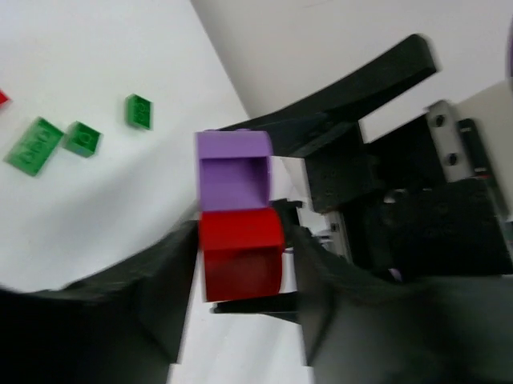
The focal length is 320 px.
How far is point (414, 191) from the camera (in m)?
0.168
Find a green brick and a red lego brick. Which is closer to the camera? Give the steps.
Green brick: pixel (33, 150), depth ~ 34.0 cm
Red lego brick: pixel (241, 242), depth ~ 12.3 cm
Depths: 12.3 < 34.0
Closer: red lego brick
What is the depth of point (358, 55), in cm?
64.8
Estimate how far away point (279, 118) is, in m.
0.165
